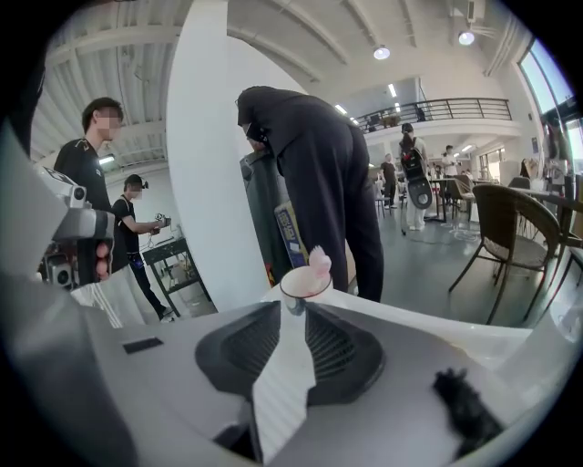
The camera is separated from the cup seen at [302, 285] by 18.9 centimetres.
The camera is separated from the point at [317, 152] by 36.9 centimetres.
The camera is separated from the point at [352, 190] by 44.9 centimetres.
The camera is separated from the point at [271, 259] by 87.1 centimetres.
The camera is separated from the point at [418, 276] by 98.0 centimetres.
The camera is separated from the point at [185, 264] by 158.3 centimetres.
